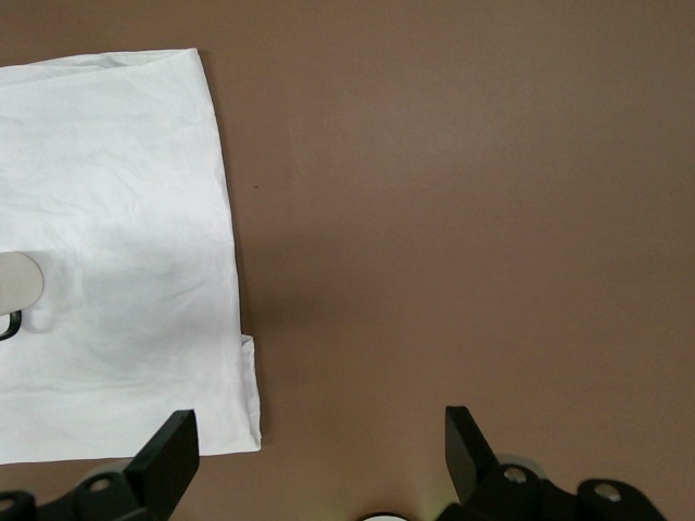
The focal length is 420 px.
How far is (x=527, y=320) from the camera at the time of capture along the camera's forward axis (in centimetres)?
62.6

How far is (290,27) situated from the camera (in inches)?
21.95

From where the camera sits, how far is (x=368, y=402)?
0.66 metres

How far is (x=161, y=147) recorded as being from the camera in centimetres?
58.2

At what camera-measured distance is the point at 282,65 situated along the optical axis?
0.57 meters

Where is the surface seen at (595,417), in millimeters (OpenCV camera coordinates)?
(385, 244, 653)

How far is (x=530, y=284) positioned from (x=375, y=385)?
0.28 metres

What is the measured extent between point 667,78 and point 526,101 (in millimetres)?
188

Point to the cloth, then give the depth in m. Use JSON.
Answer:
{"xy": [109, 217], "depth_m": 0.602}

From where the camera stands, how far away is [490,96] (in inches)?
22.34

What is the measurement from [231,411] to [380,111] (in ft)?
1.62

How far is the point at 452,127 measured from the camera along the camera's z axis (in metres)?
0.58

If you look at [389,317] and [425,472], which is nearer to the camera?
[389,317]

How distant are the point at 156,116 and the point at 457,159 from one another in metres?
0.42

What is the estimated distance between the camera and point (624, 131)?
0.57m

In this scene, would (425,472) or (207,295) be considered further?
(425,472)

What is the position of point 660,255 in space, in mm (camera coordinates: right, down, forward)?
(450, -10, 603)

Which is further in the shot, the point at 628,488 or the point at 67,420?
the point at 67,420
